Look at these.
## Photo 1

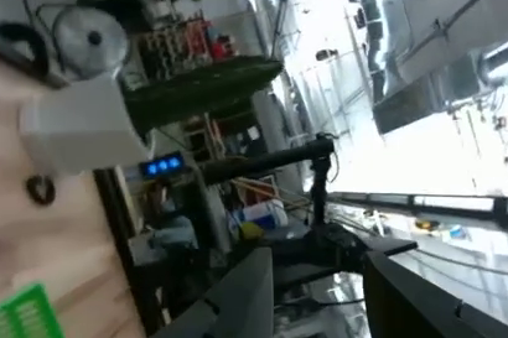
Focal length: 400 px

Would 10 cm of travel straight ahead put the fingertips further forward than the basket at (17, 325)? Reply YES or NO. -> NO
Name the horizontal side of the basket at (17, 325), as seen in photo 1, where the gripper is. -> right
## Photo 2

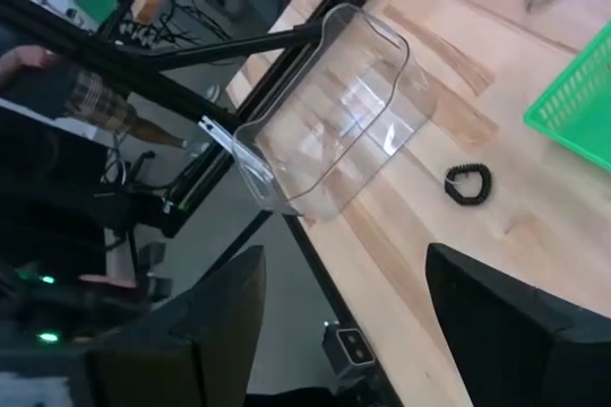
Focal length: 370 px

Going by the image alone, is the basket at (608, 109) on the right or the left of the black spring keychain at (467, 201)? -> right
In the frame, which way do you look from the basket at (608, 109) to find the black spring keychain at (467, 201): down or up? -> down
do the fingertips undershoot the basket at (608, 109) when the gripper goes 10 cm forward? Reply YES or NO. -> YES
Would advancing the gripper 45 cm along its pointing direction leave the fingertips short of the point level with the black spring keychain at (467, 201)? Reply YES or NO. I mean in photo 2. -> NO
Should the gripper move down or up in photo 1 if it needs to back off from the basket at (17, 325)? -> up
